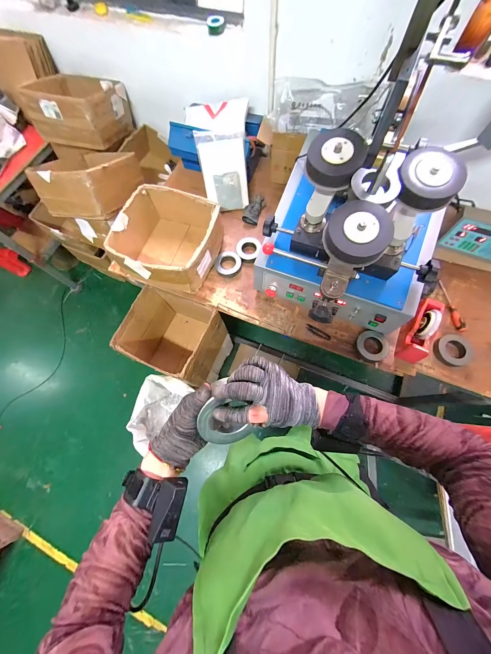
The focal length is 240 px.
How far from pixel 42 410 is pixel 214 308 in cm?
137.4

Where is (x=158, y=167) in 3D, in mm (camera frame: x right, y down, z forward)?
(-505, -920, 1377)

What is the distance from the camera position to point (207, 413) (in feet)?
1.126

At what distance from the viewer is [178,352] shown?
1170mm

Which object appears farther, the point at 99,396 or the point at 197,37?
the point at 99,396

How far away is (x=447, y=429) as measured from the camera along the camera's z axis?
312 mm

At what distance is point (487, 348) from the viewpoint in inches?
32.67

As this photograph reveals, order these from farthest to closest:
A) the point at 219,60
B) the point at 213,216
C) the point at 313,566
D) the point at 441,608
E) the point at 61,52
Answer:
the point at 61,52, the point at 219,60, the point at 213,216, the point at 313,566, the point at 441,608

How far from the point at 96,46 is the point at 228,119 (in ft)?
2.538

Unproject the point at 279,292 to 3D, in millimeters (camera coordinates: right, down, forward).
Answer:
(121, -120, 839)

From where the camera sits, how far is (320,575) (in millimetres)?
208

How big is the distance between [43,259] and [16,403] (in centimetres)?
90.7

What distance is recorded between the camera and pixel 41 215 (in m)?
1.295

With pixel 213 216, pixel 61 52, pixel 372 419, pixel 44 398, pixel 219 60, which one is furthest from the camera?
pixel 44 398

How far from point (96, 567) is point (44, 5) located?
6.081 feet

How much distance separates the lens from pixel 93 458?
1.390 m

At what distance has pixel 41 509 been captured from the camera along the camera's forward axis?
126.7 cm

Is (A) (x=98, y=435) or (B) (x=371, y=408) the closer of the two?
(B) (x=371, y=408)

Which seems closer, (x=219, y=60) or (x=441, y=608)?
(x=441, y=608)

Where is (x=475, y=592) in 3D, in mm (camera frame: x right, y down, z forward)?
(173, 200, 180)

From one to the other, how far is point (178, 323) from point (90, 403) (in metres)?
0.819

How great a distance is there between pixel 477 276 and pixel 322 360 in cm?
77.7

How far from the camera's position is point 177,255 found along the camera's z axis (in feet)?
3.259
